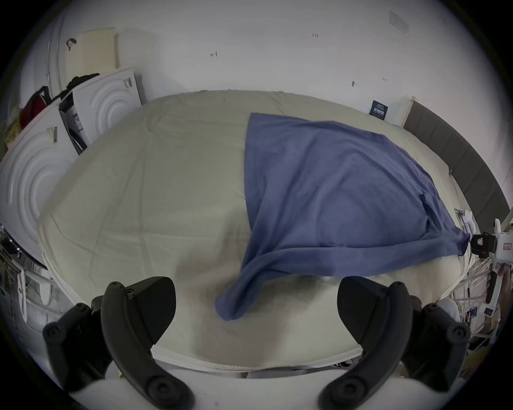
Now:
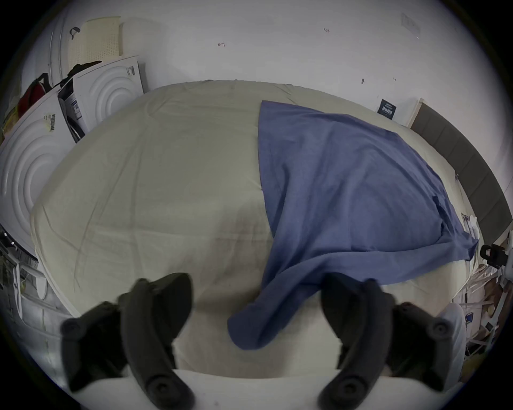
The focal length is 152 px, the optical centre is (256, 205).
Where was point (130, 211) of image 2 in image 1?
[138, 218]
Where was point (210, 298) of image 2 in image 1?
[203, 283]
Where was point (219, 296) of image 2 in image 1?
[209, 282]
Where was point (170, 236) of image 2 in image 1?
[172, 237]
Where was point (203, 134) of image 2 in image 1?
[197, 149]
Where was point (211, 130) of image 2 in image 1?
[204, 146]
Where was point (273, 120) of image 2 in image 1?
[259, 133]
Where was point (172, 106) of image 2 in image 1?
[169, 121]
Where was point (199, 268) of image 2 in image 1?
[195, 260]
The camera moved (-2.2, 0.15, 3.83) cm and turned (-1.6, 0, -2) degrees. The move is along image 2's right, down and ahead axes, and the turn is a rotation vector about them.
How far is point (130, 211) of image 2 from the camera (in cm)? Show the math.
In image 1: (138, 218)
Lens distortion: too large to triangulate
Depth ≈ 14.5 cm
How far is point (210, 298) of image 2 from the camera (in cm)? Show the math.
In image 1: (203, 283)
Lens distortion: too large to triangulate
Depth ≈ 10.6 cm
